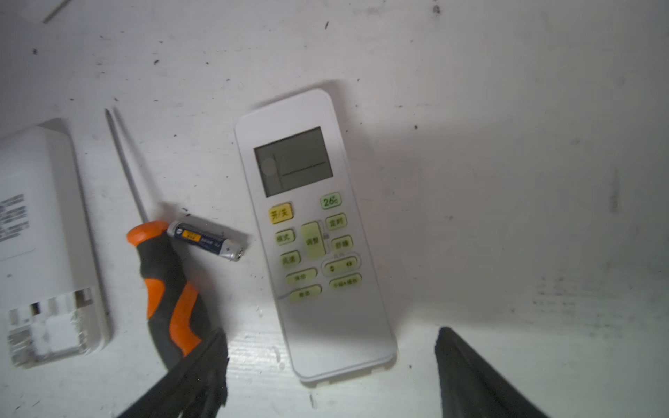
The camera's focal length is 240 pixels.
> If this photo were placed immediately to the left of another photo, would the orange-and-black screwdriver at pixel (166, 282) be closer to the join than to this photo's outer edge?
No
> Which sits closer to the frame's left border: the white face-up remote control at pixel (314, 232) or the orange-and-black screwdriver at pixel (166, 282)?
The orange-and-black screwdriver
